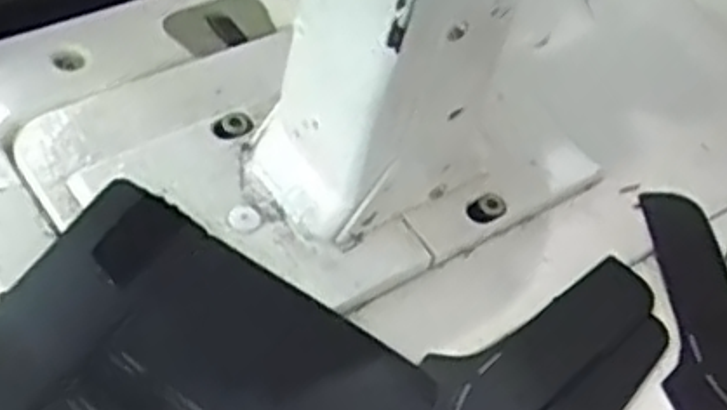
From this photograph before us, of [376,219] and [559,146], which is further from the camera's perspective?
[559,146]

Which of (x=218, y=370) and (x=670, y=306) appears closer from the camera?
(x=218, y=370)

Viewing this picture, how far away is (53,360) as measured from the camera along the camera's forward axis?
33.9 cm

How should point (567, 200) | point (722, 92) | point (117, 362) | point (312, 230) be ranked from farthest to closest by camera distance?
point (722, 92) → point (567, 200) → point (312, 230) → point (117, 362)

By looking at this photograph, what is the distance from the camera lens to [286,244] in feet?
1.255

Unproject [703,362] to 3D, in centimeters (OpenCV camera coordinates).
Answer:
(13.4, 6.2, 39.4)

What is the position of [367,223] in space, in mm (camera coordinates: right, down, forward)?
(2, 7, 384)

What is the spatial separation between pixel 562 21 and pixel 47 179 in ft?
0.865

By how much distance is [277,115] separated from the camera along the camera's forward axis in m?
0.391

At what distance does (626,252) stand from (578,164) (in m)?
0.044

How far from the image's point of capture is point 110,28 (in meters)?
0.462

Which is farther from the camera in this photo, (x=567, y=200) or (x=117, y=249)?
(x=567, y=200)

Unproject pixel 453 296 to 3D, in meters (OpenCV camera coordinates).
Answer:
(0.035, 0.036, 0.396)

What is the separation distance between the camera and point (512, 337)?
384 millimetres

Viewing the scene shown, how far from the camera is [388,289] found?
38.7 centimetres

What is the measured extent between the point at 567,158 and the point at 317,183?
12.2 centimetres

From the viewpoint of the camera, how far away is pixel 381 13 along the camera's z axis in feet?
1.009

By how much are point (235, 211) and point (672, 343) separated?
0.180 m

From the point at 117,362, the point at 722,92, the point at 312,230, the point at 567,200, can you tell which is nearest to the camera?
the point at 117,362

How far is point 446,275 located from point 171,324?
11.2cm

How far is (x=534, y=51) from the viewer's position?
0.495 m

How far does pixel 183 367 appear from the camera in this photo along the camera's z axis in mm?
342

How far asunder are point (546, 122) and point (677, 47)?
3.94 inches
